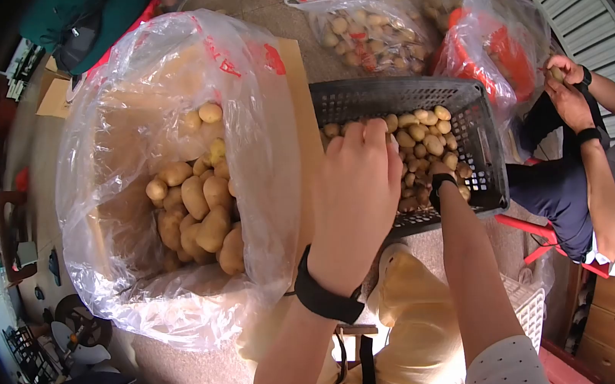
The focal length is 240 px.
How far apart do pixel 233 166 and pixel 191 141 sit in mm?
270

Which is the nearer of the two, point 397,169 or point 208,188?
point 397,169

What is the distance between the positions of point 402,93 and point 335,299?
1.664 ft

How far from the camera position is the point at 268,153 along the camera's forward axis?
0.896 ft

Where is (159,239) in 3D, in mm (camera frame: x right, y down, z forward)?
(-311, 93, 414)

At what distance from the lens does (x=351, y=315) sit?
0.531 ft

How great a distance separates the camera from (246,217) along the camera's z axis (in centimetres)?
27.4

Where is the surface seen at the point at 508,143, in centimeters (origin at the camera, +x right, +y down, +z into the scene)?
(80.9, -21.8, 68.5)

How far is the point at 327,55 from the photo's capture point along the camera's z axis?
0.73m

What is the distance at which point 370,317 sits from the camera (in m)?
0.70

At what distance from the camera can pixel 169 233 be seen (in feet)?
1.28

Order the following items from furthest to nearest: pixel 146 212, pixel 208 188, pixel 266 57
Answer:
1. pixel 146 212
2. pixel 208 188
3. pixel 266 57

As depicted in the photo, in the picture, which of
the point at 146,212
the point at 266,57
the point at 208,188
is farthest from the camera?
the point at 146,212

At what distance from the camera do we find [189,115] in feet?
1.47

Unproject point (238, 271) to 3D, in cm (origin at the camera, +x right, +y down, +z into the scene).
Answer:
(-10.2, 11.2, 31.6)

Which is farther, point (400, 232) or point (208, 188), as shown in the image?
point (400, 232)

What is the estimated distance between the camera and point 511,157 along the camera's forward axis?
2.225 ft

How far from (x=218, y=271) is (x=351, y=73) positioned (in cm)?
72.7

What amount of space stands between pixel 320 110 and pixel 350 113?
9.1 cm

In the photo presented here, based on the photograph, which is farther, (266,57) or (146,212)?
(146,212)

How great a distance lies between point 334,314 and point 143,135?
0.48 m

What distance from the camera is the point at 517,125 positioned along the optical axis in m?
0.62

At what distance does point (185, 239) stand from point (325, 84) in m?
0.40
